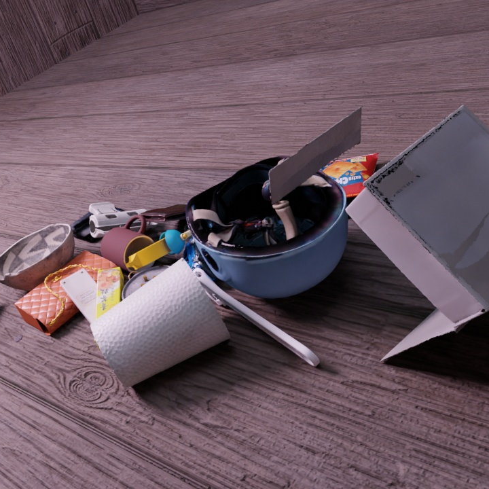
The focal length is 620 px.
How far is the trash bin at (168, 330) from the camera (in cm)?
88.2
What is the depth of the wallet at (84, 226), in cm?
136.9
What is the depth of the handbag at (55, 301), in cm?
113.5
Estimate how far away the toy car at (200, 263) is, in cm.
105.1
